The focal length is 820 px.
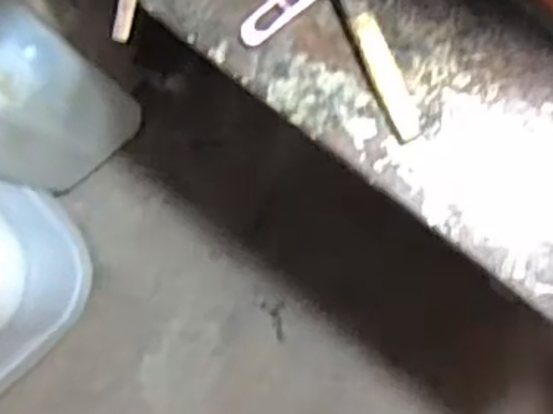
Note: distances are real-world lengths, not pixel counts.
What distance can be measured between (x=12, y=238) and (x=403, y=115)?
0.38m

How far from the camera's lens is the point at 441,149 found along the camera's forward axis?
58.3cm

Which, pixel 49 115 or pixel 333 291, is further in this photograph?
pixel 333 291

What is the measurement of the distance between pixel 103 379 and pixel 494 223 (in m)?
0.58

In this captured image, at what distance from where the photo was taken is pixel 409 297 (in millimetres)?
935

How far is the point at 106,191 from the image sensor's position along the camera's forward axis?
983 mm

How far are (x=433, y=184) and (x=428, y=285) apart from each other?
0.37 metres

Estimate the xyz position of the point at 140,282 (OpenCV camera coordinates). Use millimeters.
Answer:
(-154, 88, 979)

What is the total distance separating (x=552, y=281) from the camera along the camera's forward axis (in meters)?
0.56

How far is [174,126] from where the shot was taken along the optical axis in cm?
95.8

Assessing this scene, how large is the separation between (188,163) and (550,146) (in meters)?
0.49

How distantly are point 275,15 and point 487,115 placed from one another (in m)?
0.17

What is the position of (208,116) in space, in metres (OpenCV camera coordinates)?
(-0.076, -0.103, 0.952)

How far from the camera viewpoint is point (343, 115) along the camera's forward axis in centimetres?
59.0

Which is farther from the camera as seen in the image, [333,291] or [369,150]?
[333,291]

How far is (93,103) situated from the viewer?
2.745ft

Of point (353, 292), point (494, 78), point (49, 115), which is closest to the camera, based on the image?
point (494, 78)

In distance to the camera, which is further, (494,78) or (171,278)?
(171,278)

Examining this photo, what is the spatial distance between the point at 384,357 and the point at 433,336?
0.06 meters

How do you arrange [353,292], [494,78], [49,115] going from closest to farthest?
[494,78]
[49,115]
[353,292]

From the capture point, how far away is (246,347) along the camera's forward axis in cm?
96.4

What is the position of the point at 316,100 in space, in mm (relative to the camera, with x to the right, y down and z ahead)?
(30, -77, 594)

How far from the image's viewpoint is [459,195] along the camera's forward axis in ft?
1.90
